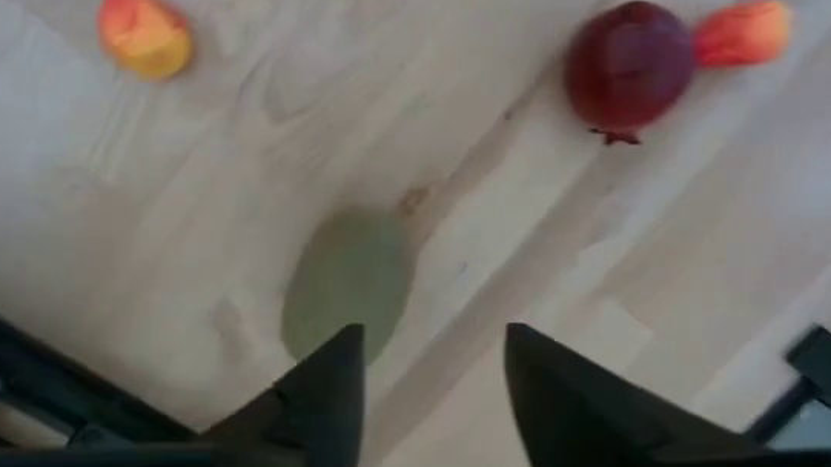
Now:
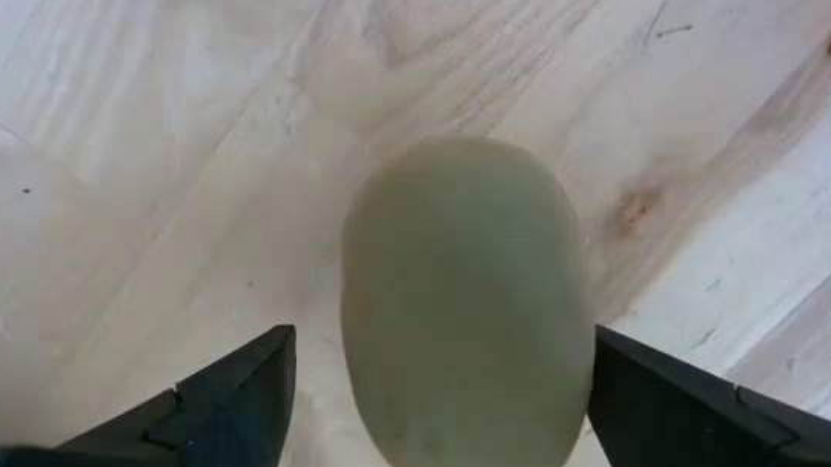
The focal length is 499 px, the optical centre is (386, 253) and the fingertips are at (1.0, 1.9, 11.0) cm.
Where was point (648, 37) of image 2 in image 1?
[412, 110]
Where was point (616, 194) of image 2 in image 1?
[403, 191]
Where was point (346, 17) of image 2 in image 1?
[251, 97]
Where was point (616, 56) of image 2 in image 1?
[395, 119]
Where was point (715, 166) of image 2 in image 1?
[453, 179]
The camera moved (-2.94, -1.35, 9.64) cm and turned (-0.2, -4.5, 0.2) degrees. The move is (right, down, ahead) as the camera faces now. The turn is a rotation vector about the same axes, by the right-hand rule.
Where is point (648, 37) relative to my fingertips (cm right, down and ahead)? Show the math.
In image 1: (412, 110)
Lens distortion: small
With the camera's turn undone = (412, 110) rotated by (0.2, 4.5, -0.2) degrees = (451, 107)
Disparity in x = 451 − 648 = -197 px
Pixels from centre = 451 − 386 = 65 px
Depth = (focal length × move right − pixels from centre × move ahead) / disparity = (499 × (-2.94) − 65 × 9.64) / (-197) = (-1467.06 − 626.6) / (-197) = -2093.66 / (-197) = 10.6 cm
Right of the camera = (x − centre x) × depth / focal length = (648 − 386) × 10.6 / 499 = 5.6 cm
Down from the camera = (y − centre y) × depth / focal length = (37 − 253) × 10.6 / 499 = -4.6 cm
From the fingertips = (right, down, depth) − fingertips = (5.6, -4.6, 10.6) − (1.0, 1.9, 11.0) = (4.6, -6.5, -0.4) cm
Would closing now pinch that exact spot? no
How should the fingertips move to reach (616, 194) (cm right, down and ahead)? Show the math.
In image 1: (403, 191)
Lens distortion: small
With the camera's turn undone = (403, 191) rotated by (0.2, 4.5, -0.2) degrees = (442, 189)
Disparity in x = 442 − 616 = -174 px
Pixels from centre = 442 − 386 = 56 px
Depth = (focal length × move right − pixels from centre × move ahead) / disparity = (499 × (-2.94) − 56 × 9.64) / (-174) = (-1467.06 − 539.84) / (-174) = -2006.9 / (-174) = 11.5 cm
Right of the camera = (x − centre x) × depth / focal length = (616 − 386) × 11.5 / 499 = 5.3 cm
Down from the camera = (y − centre y) × depth / focal length = (194 − 253) × 11.5 / 499 = -1.4 cm
From the fingertips = (right, down, depth) − fingertips = (5.3, -1.4, 11.5) − (1.0, 1.9, 11.0) = (4.3, -3.3, 0.5) cm
Would closing now pinch that exact spot? no
